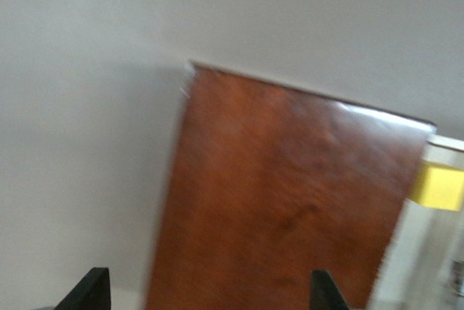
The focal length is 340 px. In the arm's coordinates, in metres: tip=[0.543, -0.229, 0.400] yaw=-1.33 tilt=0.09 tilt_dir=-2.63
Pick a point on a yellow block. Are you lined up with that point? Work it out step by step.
Yellow block: pixel (440, 187)
Where the gripper would land: (217, 186)
Error right in the image ~ 0.267 m
Error up in the image ~ -0.019 m
Image right, in the arm's axes = (cos(yaw), sin(yaw)) = (cos(-1.33), sin(-1.33)) = (0.238, -0.971)
Image up, in the arm's axes = (-sin(yaw), cos(yaw)) = (0.971, 0.238)
Move = error right * image right + error up * image up = 0.267 * (0.238, -0.971) + (-0.019) * (0.971, 0.238) = (0.045, -0.264) m
Target = tip + move = (0.543, -0.229) + (0.045, -0.264) = (0.588, -0.493) m
Length of the move = sqrt(0.045**2 + (-0.264)**2) = 0.268 m
Lined up (within 0.02 m)? 0.268 >= 0.02, so no
